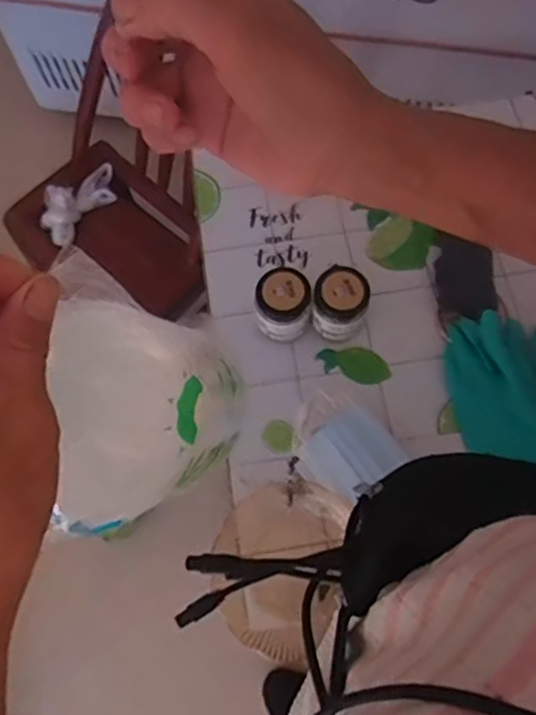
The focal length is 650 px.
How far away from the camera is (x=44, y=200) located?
1249mm

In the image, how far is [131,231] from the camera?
3.995 ft

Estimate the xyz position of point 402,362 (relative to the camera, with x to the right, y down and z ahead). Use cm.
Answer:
(17.1, 0.3, 82.8)

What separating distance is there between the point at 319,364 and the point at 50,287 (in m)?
0.593

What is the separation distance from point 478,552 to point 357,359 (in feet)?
1.554

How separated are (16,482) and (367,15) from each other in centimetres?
118.1

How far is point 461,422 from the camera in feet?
2.561

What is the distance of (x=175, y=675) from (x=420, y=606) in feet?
3.698

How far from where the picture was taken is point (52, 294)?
257 millimetres

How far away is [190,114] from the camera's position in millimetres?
288

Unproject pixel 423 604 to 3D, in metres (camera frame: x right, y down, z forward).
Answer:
(0.087, 0.134, 0.373)

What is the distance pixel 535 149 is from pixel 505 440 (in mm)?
538

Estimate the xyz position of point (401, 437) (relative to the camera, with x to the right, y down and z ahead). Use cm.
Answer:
(16.3, 9.4, 80.6)

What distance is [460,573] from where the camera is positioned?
36.1 centimetres

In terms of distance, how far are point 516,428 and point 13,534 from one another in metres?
0.636

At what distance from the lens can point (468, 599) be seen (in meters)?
0.328

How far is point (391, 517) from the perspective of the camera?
18.02 inches

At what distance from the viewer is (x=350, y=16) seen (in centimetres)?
116.7
